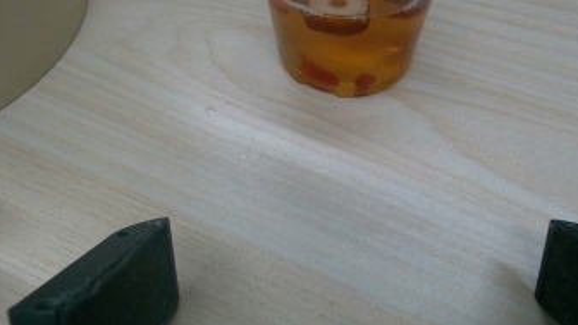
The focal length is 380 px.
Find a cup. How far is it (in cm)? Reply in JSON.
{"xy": [344, 38], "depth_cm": 10.8}
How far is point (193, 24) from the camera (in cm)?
14.6
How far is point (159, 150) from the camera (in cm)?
11.8
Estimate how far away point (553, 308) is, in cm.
8.7
